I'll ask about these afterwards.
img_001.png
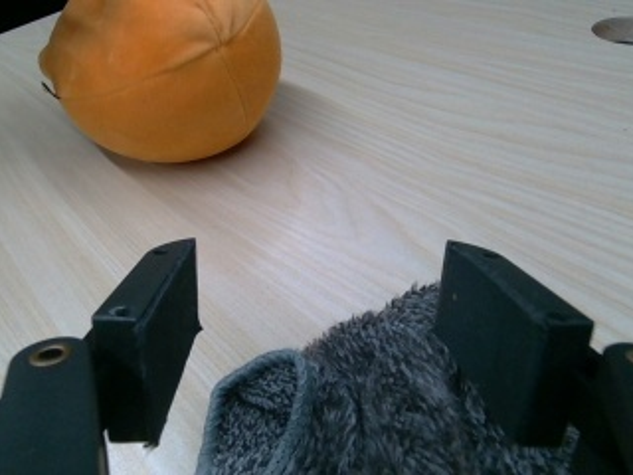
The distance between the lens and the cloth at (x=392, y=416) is 121 mm.
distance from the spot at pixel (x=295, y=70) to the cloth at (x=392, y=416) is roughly 283 mm
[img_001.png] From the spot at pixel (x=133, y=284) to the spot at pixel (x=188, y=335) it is 22 mm.
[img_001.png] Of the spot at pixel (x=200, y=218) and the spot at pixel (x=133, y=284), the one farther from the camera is the spot at pixel (x=200, y=218).
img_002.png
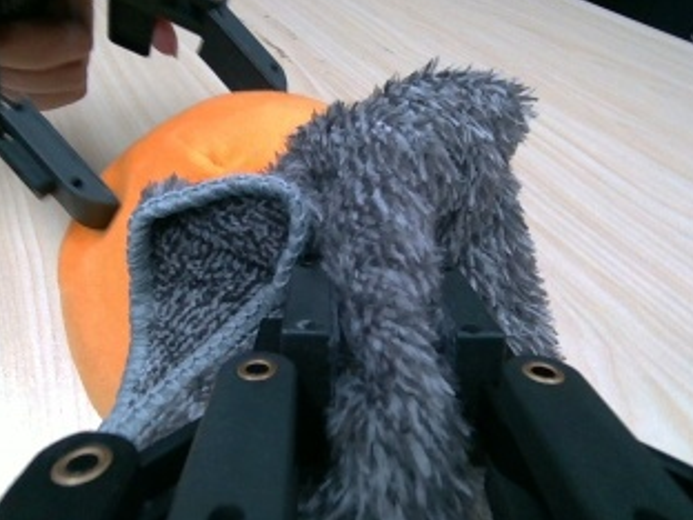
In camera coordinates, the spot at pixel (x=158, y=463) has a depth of 63 mm.
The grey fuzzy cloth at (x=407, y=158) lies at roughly 89 mm from the camera.
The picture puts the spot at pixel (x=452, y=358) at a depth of 75 mm.
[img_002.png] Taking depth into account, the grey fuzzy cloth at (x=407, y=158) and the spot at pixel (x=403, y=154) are 1 mm apart.
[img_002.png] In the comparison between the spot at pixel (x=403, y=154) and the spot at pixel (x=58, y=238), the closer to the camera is the spot at pixel (x=403, y=154).
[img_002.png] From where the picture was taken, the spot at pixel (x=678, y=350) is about 211 mm away.
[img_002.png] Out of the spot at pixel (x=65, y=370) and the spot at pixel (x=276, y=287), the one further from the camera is the spot at pixel (x=65, y=370).
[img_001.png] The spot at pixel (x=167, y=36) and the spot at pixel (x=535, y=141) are 201 mm apart.
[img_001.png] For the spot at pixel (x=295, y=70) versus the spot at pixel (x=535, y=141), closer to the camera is the spot at pixel (x=535, y=141).
